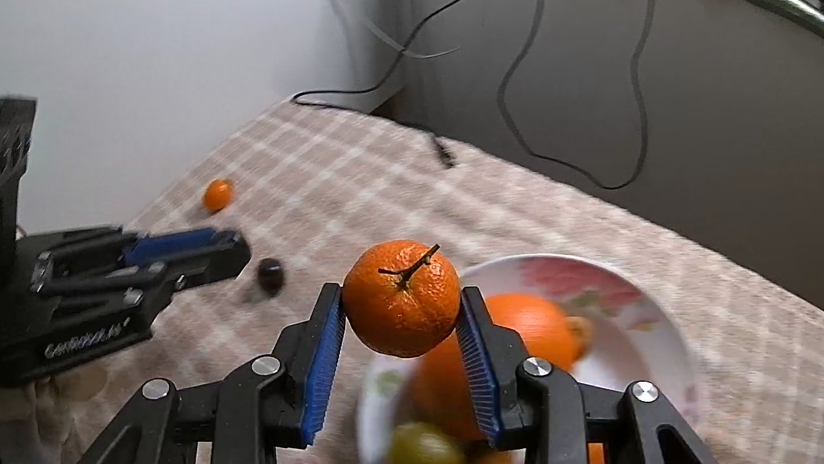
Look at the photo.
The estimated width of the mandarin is 3.5cm.
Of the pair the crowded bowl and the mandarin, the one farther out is the crowded bowl.
